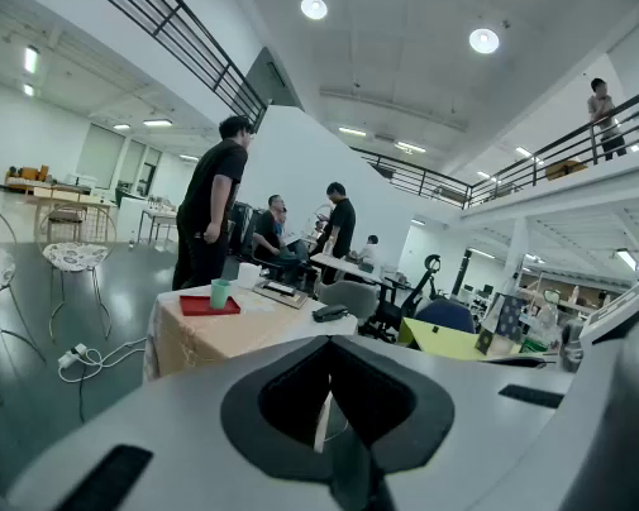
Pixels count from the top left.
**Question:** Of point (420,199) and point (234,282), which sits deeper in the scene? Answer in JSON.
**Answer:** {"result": "point (420,199)"}

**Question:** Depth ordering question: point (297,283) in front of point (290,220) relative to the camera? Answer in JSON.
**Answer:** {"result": true}

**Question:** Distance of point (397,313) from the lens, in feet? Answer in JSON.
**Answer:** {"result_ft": 5.8}

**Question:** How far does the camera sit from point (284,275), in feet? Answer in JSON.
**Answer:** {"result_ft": 8.6}

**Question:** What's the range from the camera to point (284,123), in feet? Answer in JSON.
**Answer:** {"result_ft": 11.9}

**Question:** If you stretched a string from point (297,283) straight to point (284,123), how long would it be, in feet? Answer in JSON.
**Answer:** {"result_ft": 11.3}

